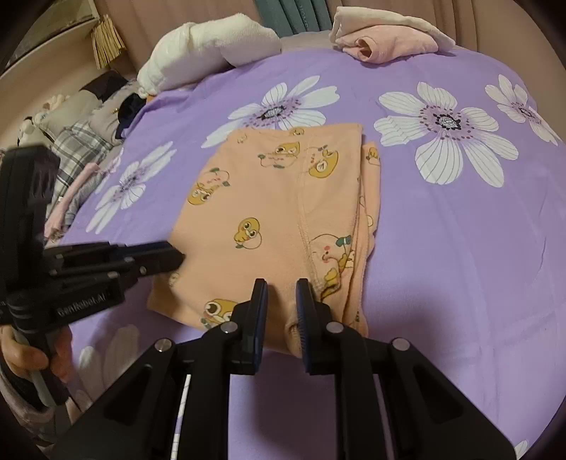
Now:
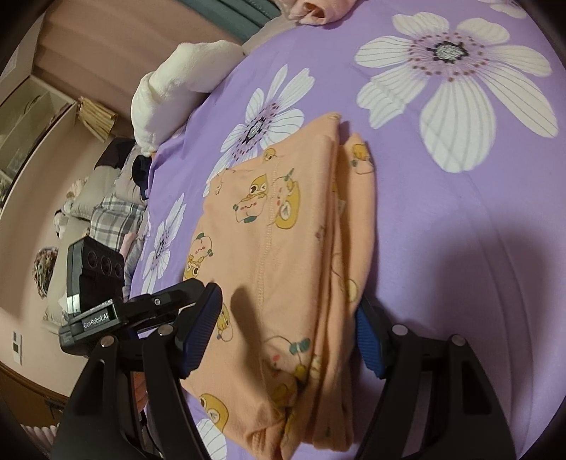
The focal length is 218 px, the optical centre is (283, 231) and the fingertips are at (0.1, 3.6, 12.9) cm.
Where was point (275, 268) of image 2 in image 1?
[315, 196]
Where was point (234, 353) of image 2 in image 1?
[262, 257]
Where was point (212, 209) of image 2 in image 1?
[232, 152]
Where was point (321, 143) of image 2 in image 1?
[358, 134]
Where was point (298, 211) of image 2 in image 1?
[334, 168]
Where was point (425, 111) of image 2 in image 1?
[420, 148]
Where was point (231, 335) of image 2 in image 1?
[259, 243]
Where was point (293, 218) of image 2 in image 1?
[328, 172]
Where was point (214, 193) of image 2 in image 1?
[237, 141]
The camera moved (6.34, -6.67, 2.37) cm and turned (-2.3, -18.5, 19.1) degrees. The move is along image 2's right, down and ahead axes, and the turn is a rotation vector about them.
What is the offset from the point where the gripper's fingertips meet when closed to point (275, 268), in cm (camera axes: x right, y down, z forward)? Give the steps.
In image 1: (315, 196)
Lens distortion: small
With the camera's turn undone = (315, 196) rotated by (2.3, 18.5, -19.1) degrees = (375, 161)
Parallax in y = 161 - 268 = -107 px
Pixels from centre = 161 - 231 = -70 px
Depth = (focal length * move down - pixels from centre * move ahead) / parallax = (218 * (-6.67) - (-70) * 2.37) / (-107) = (-1454.06 - (-165.9)) / (-107) = -1288.16 / (-107) = 12.0 cm
Right of the camera = (x - centre x) * depth / focal length = (275 - 283) * 12.0 / 218 = -0.4 cm
Down from the camera = (y - centre y) * depth / focal length = (268 - 231) * 12.0 / 218 = 2.0 cm
From the fingertips = (right, down, depth) - fingertips = (-0.4, 2.0, 12.0) - (0.1, 3.6, 12.9) = (-0.5, -1.6, -0.9) cm
Is that point where the fingertips would close? maybe
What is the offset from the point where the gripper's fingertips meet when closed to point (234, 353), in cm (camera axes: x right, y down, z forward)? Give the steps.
In image 1: (262, 257)
Lens distortion: too large to triangulate
Depth by eye: about 11.4 cm
Right of the camera: about -2.9 cm
Down from the camera: about 7.3 cm
From the fingertips = (right, down, depth) - fingertips = (-2.9, 7.3, 11.4) - (0.1, 3.6, 12.9) = (-3.0, 3.7, -1.5) cm
Is that point where the fingertips would close? no
